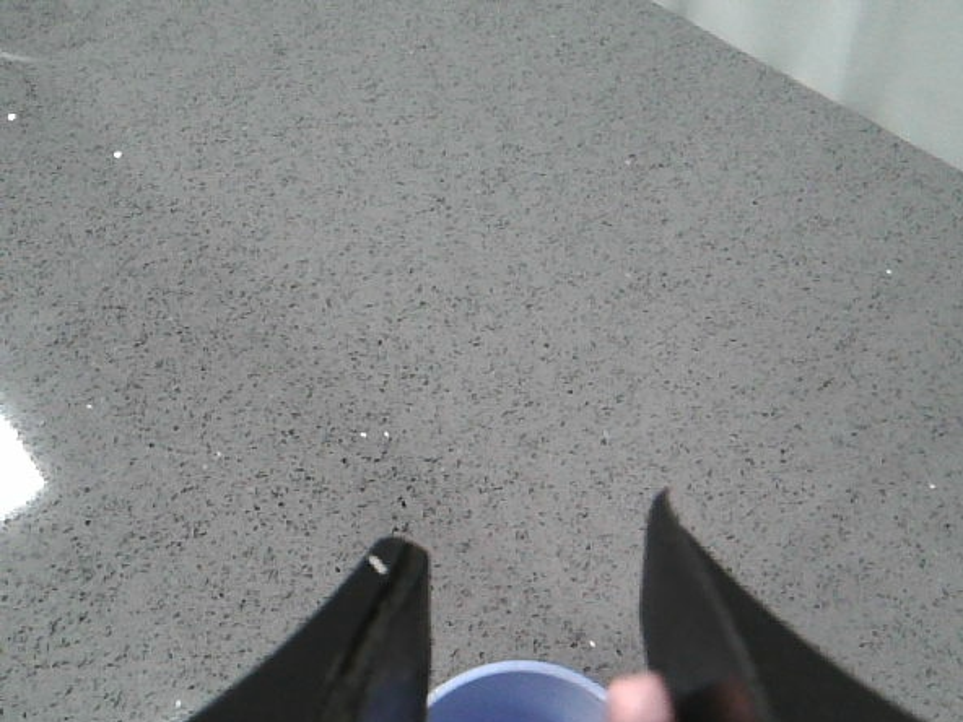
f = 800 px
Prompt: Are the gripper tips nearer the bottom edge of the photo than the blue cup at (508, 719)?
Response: No.

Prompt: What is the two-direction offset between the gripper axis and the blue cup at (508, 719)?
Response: 0.6cm to the left, then 11.0cm down.

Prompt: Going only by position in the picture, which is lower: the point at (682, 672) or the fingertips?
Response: The point at (682, 672).

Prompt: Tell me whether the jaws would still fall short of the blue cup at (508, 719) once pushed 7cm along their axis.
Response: Yes.

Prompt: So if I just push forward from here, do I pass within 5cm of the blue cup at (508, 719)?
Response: No.

